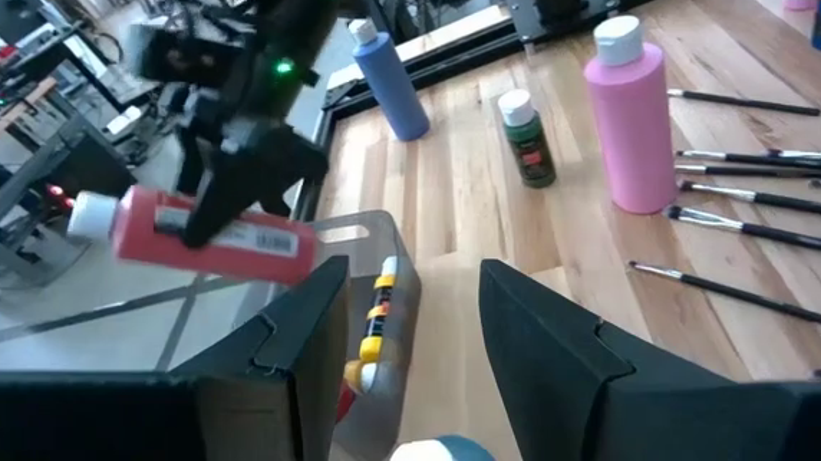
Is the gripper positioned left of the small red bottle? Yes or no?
No

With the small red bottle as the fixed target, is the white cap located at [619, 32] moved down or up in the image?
Down

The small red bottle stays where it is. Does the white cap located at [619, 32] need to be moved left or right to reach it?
Left

